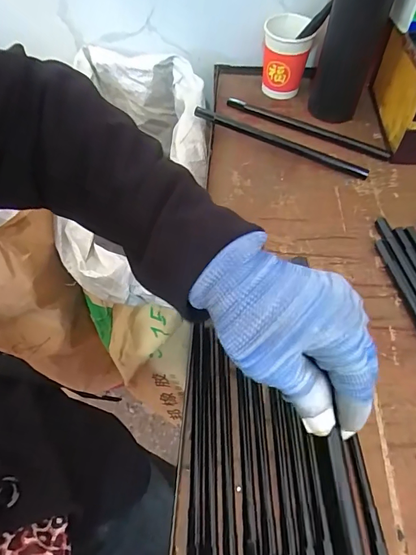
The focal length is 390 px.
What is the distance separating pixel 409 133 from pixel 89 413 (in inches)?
19.67

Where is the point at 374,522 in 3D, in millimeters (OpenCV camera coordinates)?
(113, 166, 265)

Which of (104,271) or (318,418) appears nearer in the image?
(318,418)

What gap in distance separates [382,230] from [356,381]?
0.267 metres

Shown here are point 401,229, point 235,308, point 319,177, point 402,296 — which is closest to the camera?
point 235,308

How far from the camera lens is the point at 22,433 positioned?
0.323 m

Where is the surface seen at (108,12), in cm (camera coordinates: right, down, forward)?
(-15.6, -41.7, 61.3)

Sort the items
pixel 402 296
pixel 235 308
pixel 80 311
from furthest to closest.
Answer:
pixel 80 311 → pixel 402 296 → pixel 235 308

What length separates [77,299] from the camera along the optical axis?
0.585 m

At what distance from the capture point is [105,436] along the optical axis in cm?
43.0

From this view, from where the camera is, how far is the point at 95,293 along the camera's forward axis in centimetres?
49.5

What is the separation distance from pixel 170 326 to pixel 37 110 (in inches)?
14.79

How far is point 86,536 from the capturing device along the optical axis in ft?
1.177

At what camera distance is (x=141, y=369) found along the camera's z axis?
68.9cm

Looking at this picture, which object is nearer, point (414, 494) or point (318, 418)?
point (318, 418)

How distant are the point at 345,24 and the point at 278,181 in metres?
0.235

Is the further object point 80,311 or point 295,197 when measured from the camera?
point 80,311

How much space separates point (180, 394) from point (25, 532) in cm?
42.4

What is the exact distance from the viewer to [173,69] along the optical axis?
55.5 centimetres

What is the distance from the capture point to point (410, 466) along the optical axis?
292 millimetres

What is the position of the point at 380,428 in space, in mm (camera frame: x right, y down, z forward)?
(137, 120, 310)

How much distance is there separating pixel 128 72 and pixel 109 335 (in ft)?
1.287

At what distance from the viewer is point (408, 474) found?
0.289m
